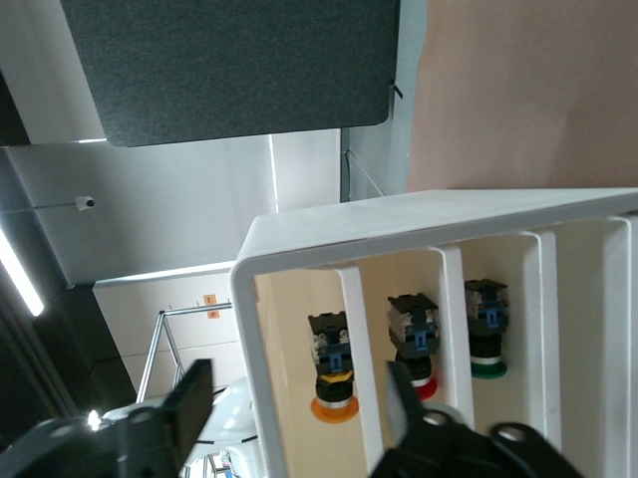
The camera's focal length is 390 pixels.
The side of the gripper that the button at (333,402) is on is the right.
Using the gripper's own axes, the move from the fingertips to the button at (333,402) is 1.9 cm right, 6.9 cm down and 12.0 cm forward.
